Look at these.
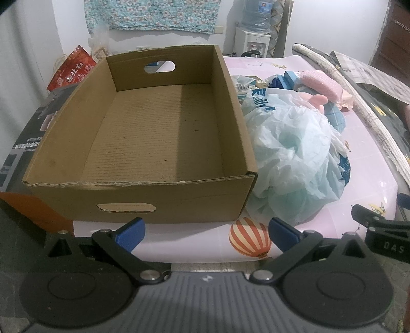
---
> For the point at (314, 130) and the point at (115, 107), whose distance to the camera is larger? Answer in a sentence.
From the camera's viewpoint, the farther of the point at (314, 130) and the point at (115, 107) is the point at (115, 107).
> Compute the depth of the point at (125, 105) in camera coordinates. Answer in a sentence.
In this image, the depth of the point at (125, 105) is roughly 16.7 inches.
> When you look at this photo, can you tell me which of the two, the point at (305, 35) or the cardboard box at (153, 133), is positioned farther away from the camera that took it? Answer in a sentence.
For the point at (305, 35) versus the cardboard box at (153, 133), the deeper object is the point at (305, 35).
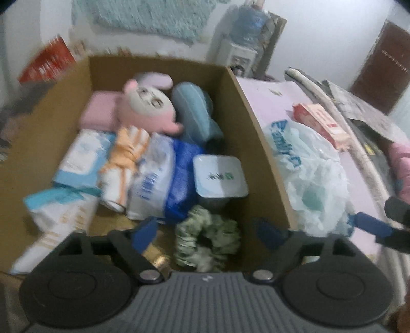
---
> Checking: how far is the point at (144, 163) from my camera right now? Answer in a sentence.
The estimated depth of the point at (144, 163) from the camera is 10.0 inches.
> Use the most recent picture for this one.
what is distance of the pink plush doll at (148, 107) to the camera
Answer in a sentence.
The depth at the pink plush doll at (148, 107) is 10.6 inches.
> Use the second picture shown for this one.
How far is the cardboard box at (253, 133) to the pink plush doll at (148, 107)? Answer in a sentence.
The actual distance between the cardboard box at (253, 133) and the pink plush doll at (148, 107) is close to 6.3 inches.
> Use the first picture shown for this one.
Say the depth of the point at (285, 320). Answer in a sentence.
The z-distance from the camera to the point at (285, 320) is 1.5 inches.
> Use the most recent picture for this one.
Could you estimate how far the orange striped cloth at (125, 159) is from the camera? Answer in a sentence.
Measured from the camera, the orange striped cloth at (125, 159) is 9.6 inches away.
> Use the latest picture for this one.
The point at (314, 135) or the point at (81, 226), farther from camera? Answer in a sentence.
Of the point at (314, 135) and the point at (81, 226), the one farther from the camera is the point at (314, 135).
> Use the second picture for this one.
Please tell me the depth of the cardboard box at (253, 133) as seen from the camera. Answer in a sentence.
The depth of the cardboard box at (253, 133) is 8.9 inches.
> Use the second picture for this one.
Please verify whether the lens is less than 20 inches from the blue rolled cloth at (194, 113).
yep
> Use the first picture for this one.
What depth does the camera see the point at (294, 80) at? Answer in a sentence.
The camera sees the point at (294, 80) at a depth of 15.4 inches.
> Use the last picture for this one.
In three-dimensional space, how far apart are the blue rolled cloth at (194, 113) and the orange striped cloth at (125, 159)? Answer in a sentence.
A straight line from the blue rolled cloth at (194, 113) to the orange striped cloth at (125, 159) would be 5.0 inches long.
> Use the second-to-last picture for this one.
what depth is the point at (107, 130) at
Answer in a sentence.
From where the picture was taken, the point at (107, 130) is about 14.6 inches away.
